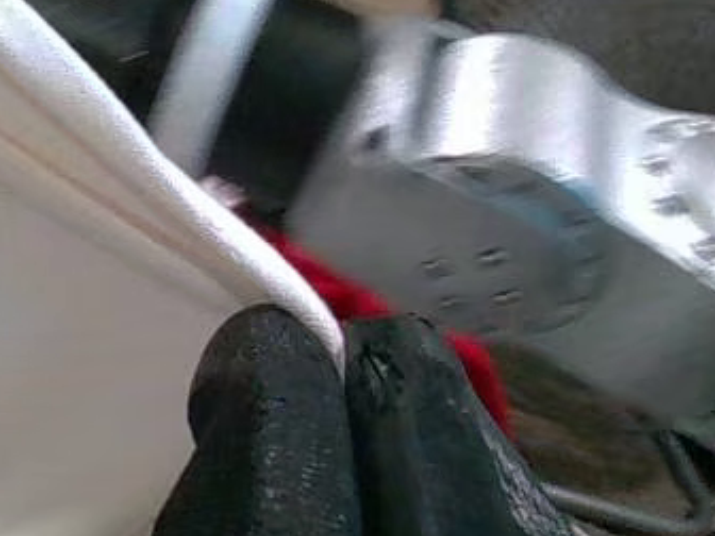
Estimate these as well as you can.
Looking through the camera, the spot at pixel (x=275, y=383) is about 7 centimeters away.
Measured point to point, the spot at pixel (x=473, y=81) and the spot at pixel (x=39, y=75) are 10 centimeters apart.
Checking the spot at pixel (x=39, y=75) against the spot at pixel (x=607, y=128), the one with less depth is the spot at pixel (x=39, y=75).
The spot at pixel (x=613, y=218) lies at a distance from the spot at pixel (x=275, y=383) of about 11 centimeters.
